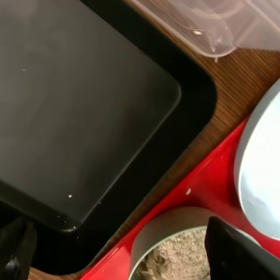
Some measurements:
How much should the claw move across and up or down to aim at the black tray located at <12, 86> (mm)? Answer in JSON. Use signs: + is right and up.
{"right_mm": -78, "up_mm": 27}
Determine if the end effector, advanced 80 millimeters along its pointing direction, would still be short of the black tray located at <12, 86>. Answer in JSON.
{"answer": true}
